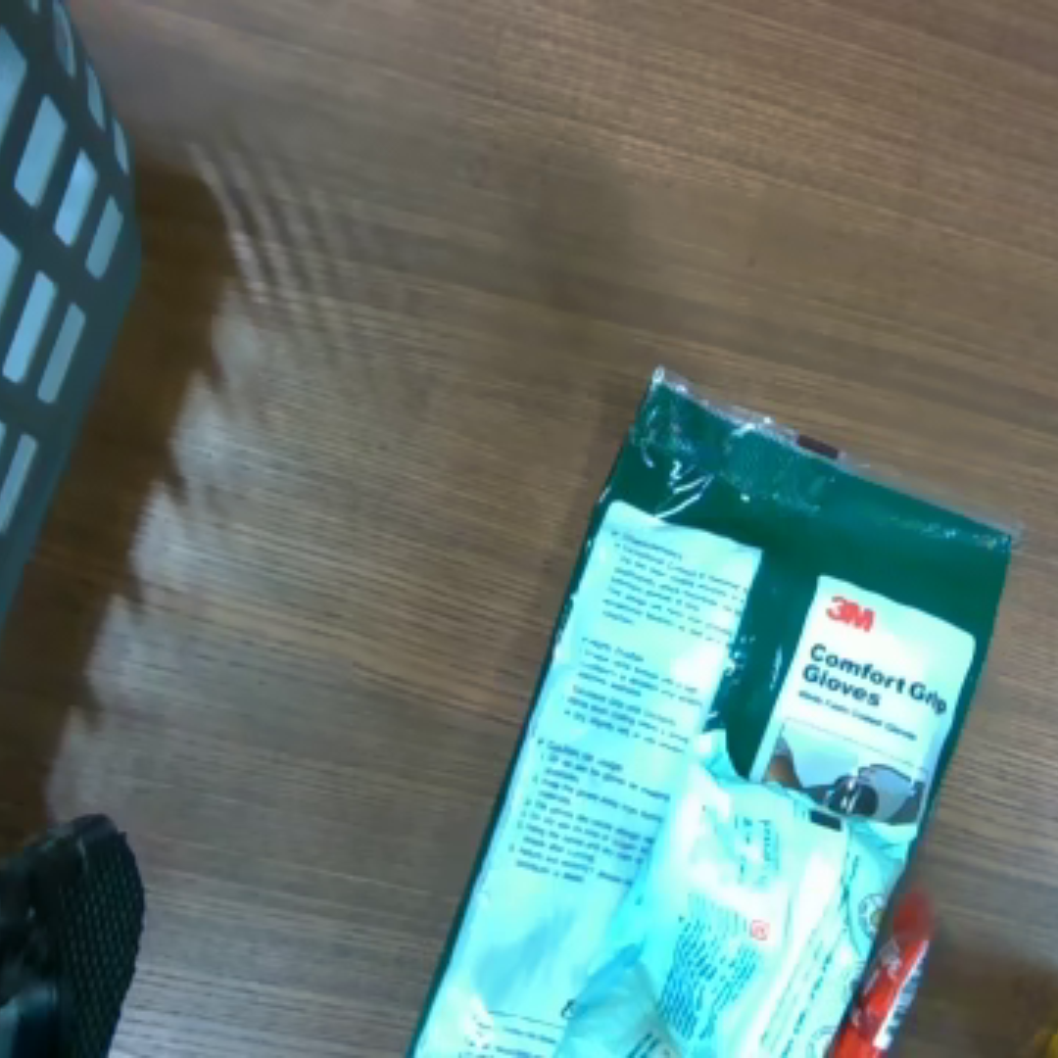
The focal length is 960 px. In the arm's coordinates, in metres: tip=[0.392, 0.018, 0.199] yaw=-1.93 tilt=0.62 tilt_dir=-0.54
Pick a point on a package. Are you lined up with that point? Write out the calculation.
Package: at (774, 627)
Where the gripper would land if lowered straight down: (552, 737)
Offset right in the picture ≈ 0.070 m
Offset up in the picture ≈ 0.034 m
Picture right, in the arm's axes = (cos(yaw), sin(yaw)) = (cos(-1.93), sin(-1.93)) = (-0.352, -0.936)
Picture up, in the arm's axes = (-sin(yaw), cos(yaw)) = (0.936, -0.352)
Move = offset right · picture right + offset up · picture up = 0.070 · (-0.352, -0.936) + 0.034 · (0.936, -0.352) = (0.007, -0.077) m
Target = tip + move = (0.392, 0.018) + (0.007, -0.077) = (0.399, -0.059) m
Length of the move = √(0.007² + (-0.077)²) = 0.077 m
Lined up (within 0.02 m)? 0.077 ≥ 0.02, so no
